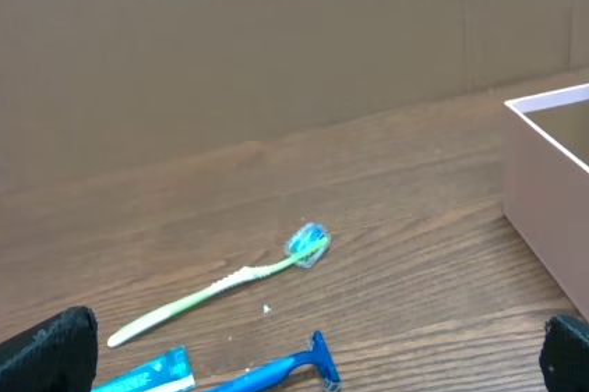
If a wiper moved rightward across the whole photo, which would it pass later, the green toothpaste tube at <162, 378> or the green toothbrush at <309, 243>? the green toothbrush
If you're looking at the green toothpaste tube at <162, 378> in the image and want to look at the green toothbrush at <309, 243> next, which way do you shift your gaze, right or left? right
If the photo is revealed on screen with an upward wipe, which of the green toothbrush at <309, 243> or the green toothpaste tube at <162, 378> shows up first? the green toothpaste tube
